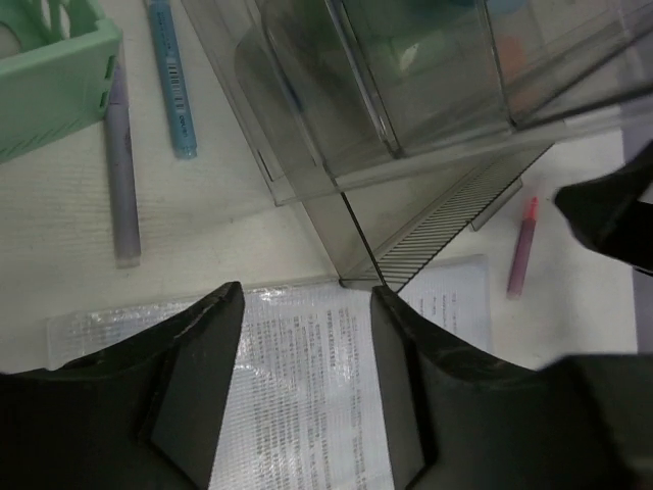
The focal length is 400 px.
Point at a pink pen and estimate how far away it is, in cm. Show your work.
Location: (522, 252)
Edges: (513, 298), (534, 197)
Size in the image = √((534 - 513)² + (298 - 197)²) = 103 px
Physical size ≈ 10.4 cm
Depth = focal length · physical size / size in the image = 400 · 10.4 / 103 = 40.4 cm
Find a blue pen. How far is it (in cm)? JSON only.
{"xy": [168, 60], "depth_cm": 21.4}
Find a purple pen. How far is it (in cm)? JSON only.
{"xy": [118, 133], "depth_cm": 19.8}
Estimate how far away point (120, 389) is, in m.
0.064
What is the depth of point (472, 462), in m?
0.058
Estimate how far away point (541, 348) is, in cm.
40.5
